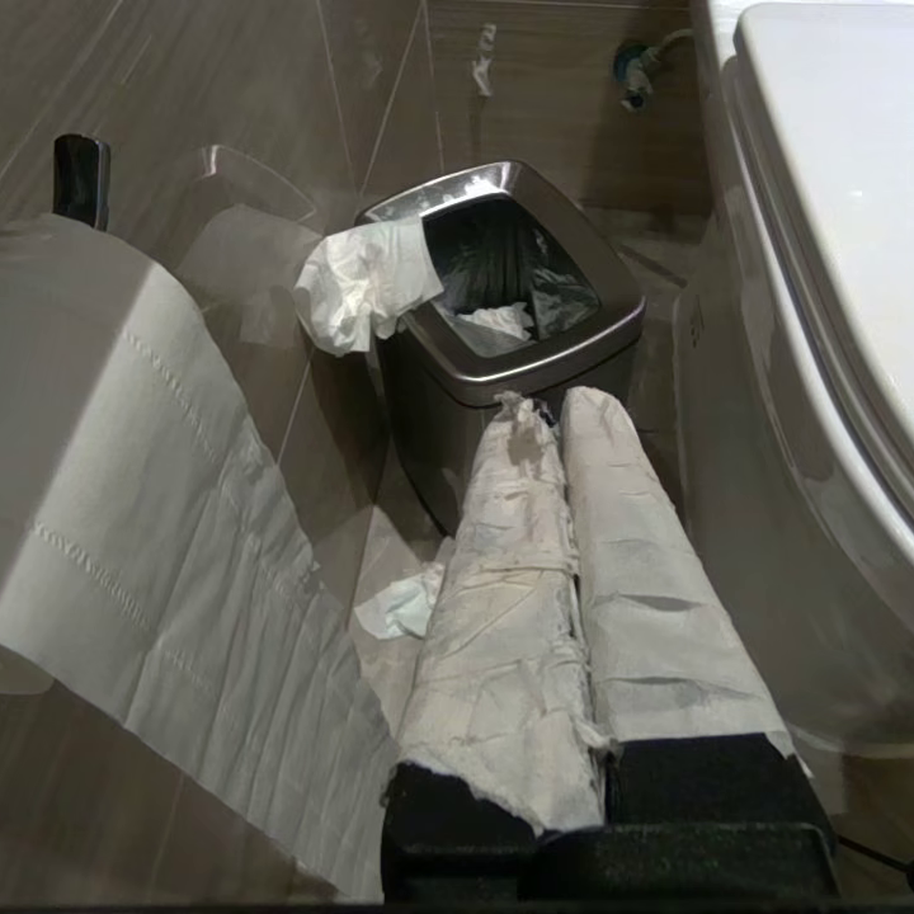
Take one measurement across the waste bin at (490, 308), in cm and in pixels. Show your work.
Actual size ≈ 21.4 cm
Edge pixels: (384, 390), (594, 229)
Size in the image = √((594 − 384)² + (390 − 229)²) = 265 px
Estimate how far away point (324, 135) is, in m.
0.606
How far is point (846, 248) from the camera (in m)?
0.419
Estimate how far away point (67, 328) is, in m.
0.186
